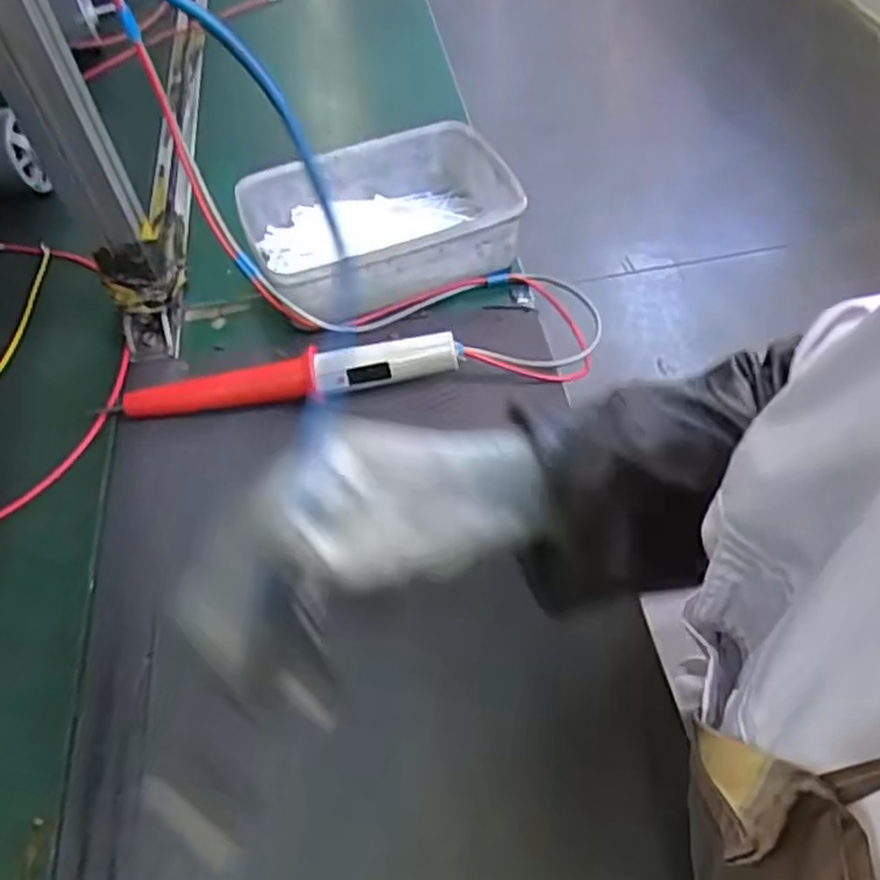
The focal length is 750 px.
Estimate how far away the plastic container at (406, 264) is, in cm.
65.8
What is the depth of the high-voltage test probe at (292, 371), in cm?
56.1
